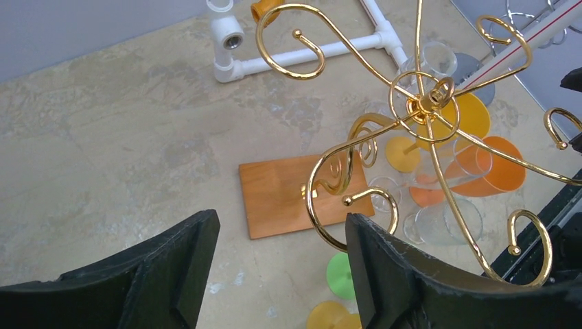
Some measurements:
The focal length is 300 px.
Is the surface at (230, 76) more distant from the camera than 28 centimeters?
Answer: yes
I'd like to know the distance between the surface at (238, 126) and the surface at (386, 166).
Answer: ~28.3 centimeters
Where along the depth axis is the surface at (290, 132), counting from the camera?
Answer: ~53.5 centimeters
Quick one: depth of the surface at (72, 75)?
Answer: ~47.9 centimeters
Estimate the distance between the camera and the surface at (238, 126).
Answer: ~51.6 centimeters
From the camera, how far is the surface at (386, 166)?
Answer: ~55.7 centimeters
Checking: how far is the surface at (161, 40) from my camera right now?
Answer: ~53.4 centimeters
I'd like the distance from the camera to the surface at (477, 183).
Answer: ~40.7 centimeters
